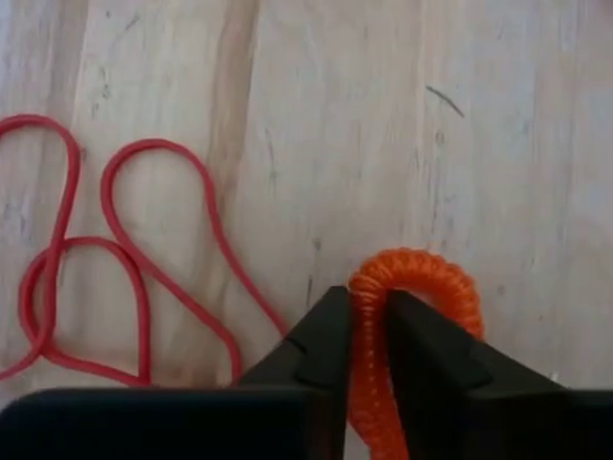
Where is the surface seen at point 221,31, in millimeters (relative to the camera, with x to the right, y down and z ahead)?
(-21, -49, 103)

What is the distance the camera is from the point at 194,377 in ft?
0.321

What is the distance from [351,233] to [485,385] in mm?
51

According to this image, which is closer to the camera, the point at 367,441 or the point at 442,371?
the point at 442,371

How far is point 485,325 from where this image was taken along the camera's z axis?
99 mm

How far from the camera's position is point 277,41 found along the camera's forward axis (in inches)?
4.07

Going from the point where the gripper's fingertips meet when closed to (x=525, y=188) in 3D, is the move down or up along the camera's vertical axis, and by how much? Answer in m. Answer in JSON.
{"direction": "up", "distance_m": 0.030}

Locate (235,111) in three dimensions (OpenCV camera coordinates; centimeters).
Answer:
(-1.7, -2.9, 10.2)

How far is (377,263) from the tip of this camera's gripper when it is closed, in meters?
0.015

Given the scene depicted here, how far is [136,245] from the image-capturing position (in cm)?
10.0

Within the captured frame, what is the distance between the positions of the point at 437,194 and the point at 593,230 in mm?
41

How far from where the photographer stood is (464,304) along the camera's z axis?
96mm

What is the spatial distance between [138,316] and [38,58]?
67mm

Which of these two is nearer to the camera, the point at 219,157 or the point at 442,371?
the point at 442,371

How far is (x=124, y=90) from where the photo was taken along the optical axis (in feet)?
0.335

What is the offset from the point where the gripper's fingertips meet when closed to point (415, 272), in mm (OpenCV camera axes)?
(10, -9, -12)

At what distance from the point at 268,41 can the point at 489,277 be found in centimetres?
8.0

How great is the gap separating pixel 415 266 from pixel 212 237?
49 millimetres

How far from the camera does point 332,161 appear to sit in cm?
10.2

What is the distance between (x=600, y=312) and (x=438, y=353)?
0.062m

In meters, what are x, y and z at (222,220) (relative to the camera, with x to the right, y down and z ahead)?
(-0.020, -0.002, 0.100)

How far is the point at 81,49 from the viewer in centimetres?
10.3

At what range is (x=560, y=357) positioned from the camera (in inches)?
3.90

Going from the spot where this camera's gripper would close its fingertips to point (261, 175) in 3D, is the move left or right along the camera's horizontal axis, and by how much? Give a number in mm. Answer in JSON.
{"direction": "left", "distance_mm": 26}
